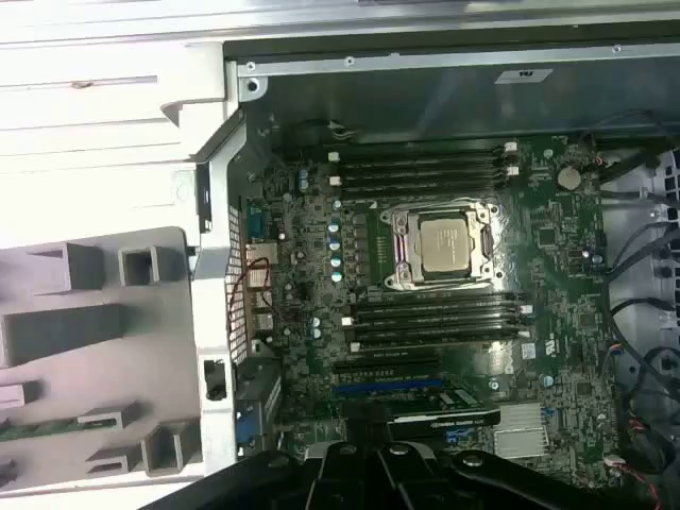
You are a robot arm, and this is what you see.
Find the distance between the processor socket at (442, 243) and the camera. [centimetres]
35.2 centimetres.
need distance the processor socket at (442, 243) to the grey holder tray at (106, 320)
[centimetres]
28.3 centimetres.
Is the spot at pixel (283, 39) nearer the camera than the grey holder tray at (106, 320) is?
Yes.
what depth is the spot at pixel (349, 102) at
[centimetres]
26.8 centimetres.
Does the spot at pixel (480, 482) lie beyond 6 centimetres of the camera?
Yes.
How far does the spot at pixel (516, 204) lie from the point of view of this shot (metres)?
0.361 metres.
